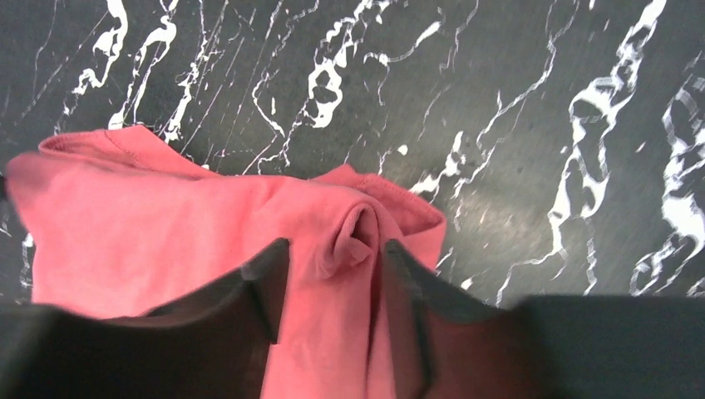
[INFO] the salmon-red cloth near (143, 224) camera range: 8.7 inches.
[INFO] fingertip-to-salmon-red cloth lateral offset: 4.7 inches to the left.
